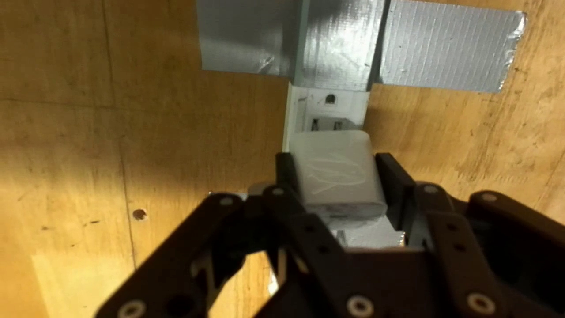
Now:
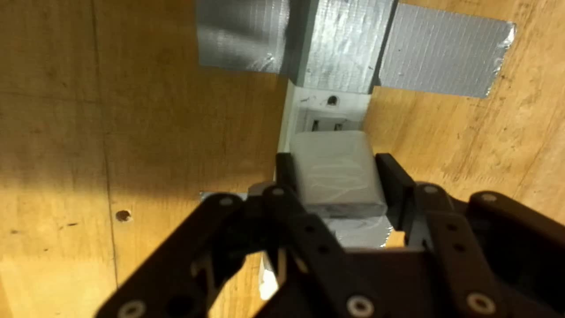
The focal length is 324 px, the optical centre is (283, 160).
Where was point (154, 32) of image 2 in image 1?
[160, 41]
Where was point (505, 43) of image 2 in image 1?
[515, 34]
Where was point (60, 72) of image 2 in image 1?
[79, 81]
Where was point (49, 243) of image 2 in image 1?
[75, 239]
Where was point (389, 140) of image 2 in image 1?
[396, 139]
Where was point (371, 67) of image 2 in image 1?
[367, 64]
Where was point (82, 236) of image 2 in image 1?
[103, 233]
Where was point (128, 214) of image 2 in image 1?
[144, 213]
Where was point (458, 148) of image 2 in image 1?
[472, 145]
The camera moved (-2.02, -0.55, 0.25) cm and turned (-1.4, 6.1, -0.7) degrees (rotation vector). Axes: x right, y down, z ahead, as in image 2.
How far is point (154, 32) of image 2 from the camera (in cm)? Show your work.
In image 1: (160, 41)
Lens distortion: small
With the camera's turn undone = (160, 41) rotated by (1.4, -6.1, 0.7) degrees = (119, 24)
Shift in x = 119 - 154 = -35 px
Pixels from centre = 119 - 283 = -164 px
Depth = (focal length · move right - pixels from centre · move ahead) / shift = (324 · (-2.02) - (-164) · 0.25) / (-35) = (-654.48 - (-41)) / (-35) = -613.48 / (-35) = 17.5 cm
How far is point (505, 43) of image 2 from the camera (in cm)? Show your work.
In image 1: (515, 34)
Lens distortion: small
With the camera's turn undone = (515, 34) rotated by (1.4, -6.1, 0.7) degrees = (470, 36)
Shift in x = 470 - 505 = -35 px
Pixels from centre = 470 - 283 = 187 px
Depth = (focal length · move right - pixels from centre · move ahead) / shift = (324 · (-2.02) - 187 · 0.25) / (-35) = (-654.48 - 46.75) / (-35) = -701.23 / (-35) = 20.0 cm
